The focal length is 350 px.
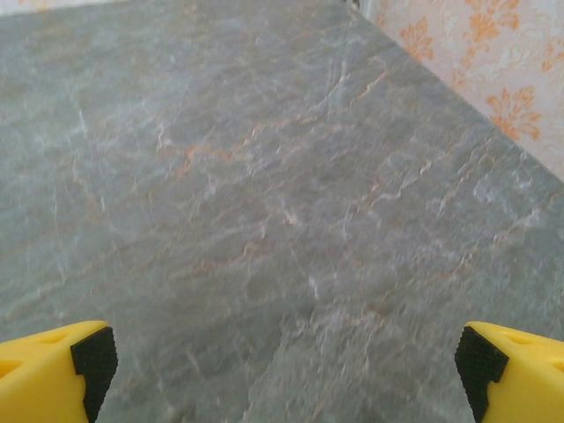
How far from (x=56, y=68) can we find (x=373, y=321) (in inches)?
12.09

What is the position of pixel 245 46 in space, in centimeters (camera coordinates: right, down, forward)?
(-3.6, -14.6, 30.7)

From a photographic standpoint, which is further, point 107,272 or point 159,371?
point 107,272

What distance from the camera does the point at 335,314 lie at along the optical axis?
157 mm

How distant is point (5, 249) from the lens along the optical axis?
0.174 m

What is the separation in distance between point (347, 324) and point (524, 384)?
0.294 feet

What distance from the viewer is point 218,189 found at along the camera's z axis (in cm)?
20.2

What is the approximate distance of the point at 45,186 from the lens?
20.1 cm

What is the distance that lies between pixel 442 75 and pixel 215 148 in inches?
10.30

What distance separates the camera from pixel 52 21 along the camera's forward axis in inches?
12.99

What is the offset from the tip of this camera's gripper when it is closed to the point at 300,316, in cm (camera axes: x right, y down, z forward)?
(0.7, 1.4, 6.3)

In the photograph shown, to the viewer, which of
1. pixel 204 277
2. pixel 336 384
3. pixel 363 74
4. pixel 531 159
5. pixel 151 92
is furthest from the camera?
pixel 363 74

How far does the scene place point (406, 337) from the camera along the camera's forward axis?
151 millimetres

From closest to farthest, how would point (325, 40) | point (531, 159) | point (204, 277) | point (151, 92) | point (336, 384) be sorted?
point (336, 384) < point (204, 277) < point (531, 159) < point (151, 92) < point (325, 40)

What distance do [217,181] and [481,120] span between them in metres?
0.194

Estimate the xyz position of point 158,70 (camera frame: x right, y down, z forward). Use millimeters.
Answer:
(-104, -112, 280)

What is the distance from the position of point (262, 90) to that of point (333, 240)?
143mm

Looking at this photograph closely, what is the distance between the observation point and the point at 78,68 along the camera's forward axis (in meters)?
0.280

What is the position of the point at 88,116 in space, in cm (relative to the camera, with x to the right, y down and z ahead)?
(-13.9, -6.5, 24.2)

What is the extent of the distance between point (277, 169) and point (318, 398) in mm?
127

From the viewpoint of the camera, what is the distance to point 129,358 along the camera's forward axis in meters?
0.143

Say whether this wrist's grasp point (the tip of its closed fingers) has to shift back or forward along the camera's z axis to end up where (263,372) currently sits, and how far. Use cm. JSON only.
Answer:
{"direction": "forward", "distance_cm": 4.8}

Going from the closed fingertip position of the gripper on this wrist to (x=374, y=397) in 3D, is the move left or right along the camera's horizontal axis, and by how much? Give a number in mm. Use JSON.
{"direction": "right", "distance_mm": 35}

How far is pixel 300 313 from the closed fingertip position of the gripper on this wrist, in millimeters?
65

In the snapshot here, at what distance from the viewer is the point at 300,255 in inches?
6.92

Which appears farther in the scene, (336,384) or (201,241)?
(201,241)
